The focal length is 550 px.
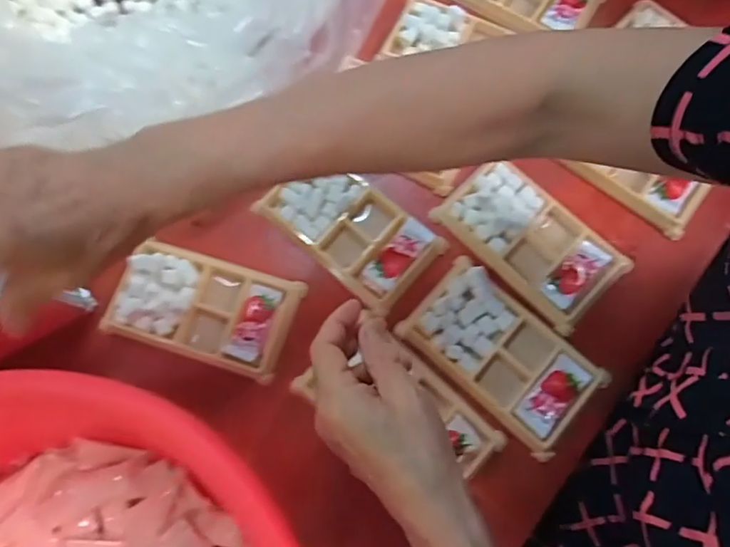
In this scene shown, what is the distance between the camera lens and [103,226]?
0.269m

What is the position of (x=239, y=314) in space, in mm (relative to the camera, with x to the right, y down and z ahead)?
(-94, 31, 409)

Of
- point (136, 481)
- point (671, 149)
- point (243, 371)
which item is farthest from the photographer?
point (243, 371)

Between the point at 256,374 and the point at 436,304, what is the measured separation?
0.465ft

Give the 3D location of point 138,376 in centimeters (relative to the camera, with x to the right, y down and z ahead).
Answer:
(-16.8, 7.7, 40.7)

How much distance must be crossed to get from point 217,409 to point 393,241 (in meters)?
0.180

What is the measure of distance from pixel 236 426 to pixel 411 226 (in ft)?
0.646

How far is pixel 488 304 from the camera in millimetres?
406

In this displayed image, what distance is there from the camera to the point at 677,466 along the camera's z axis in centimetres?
29.6

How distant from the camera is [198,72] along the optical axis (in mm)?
432

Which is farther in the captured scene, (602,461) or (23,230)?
(602,461)

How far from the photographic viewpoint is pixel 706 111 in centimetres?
24.6

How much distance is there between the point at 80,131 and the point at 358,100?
0.725ft

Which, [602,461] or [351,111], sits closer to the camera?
[351,111]

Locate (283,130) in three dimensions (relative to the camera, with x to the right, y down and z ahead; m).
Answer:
(-0.040, -0.071, 0.271)

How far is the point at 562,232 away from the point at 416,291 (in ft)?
0.407

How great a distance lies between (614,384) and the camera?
0.404m

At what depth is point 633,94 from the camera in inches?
10.18

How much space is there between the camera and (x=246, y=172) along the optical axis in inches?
10.95

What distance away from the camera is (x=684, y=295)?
1.383 feet

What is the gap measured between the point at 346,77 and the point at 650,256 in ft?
0.953

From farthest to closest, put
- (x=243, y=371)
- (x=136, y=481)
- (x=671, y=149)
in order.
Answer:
(x=243, y=371) > (x=136, y=481) > (x=671, y=149)
